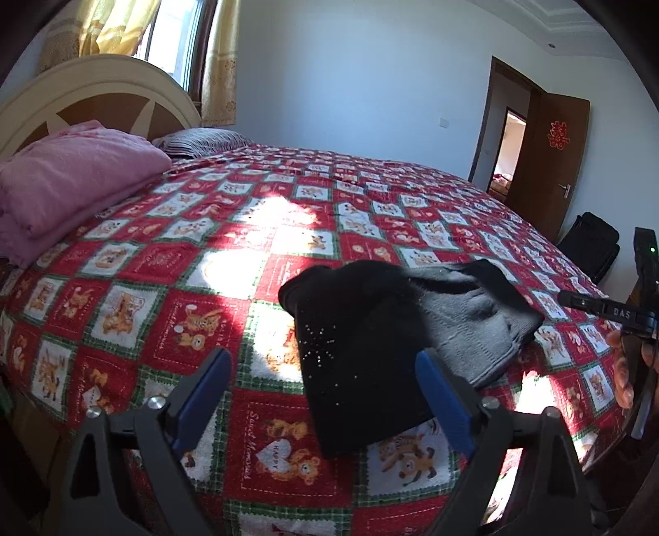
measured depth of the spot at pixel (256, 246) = 33.7 cm
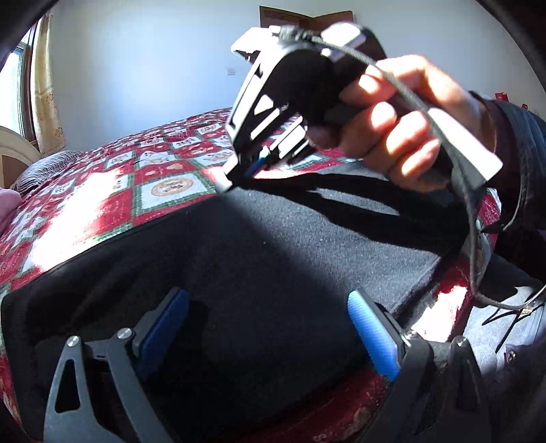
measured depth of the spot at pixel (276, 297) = 10.9 cm
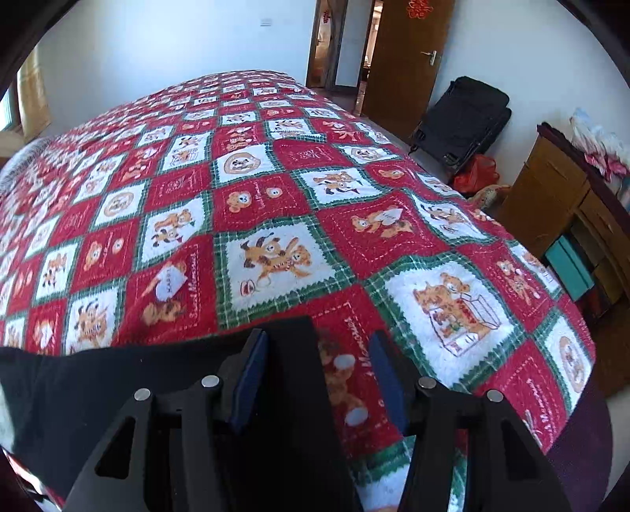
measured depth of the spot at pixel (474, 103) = 113.4 cm
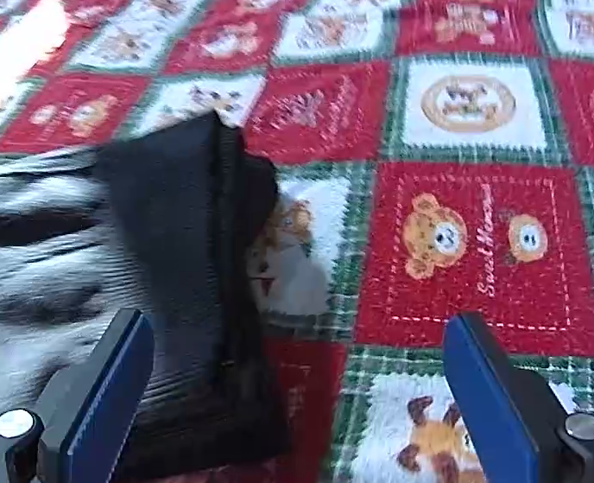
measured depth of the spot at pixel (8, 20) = 50.4 cm
